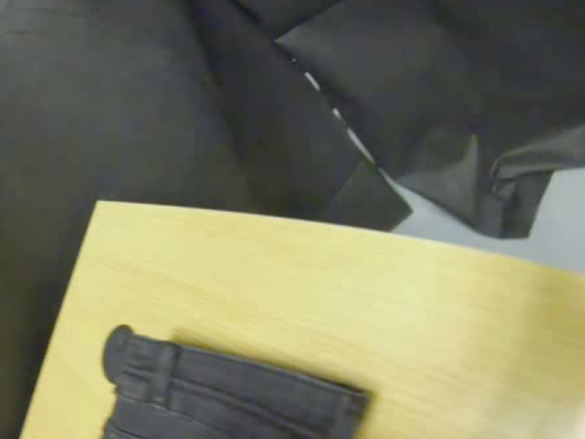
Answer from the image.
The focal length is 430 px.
1. How distant is the surface at (146, 13) from the surface at (334, 79)? Use cm. No need to be exact. Format: JSON
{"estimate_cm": 36}
2. Is the gap between the camera and the surface at (257, 66) smaller than 110 centimetres? Format: JSON
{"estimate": true}
3. What's the camera depth reading for the surface at (178, 281)? Use cm. No need to be exact. Format: JSON
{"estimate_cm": 32}
4. For the surface at (392, 192) and the surface at (405, 425), which is farther from the camera? Format: JSON
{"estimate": "surface at (392, 192)"}
5. What's the distance from my viewpoint to the surface at (429, 302)? Use cm. No need to be exact. Format: JSON
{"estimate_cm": 20}
